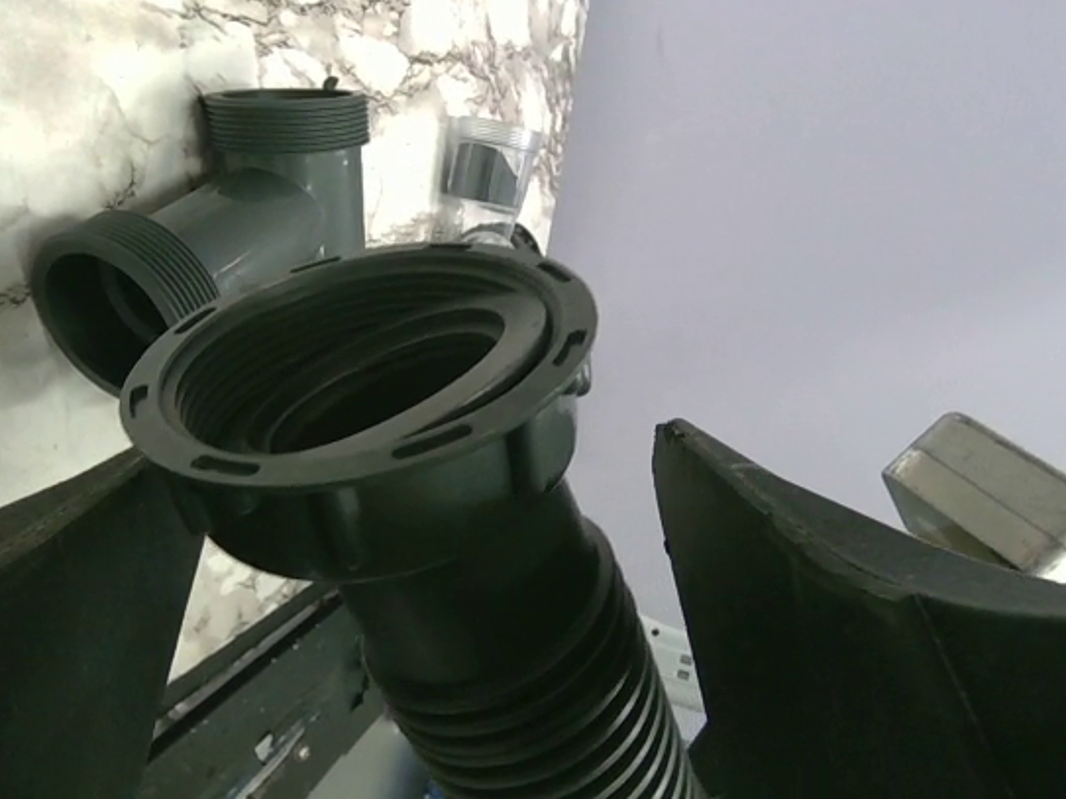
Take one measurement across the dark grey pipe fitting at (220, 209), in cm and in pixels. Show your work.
Actual span ~ 12.9 cm
Edge pixels: (39, 317), (368, 122)
Span in the image = sqrt((368 - 39)**2 + (317 - 122)**2) = 382 px
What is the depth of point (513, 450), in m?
0.10
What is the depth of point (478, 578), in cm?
10.7
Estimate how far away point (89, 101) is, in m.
0.23
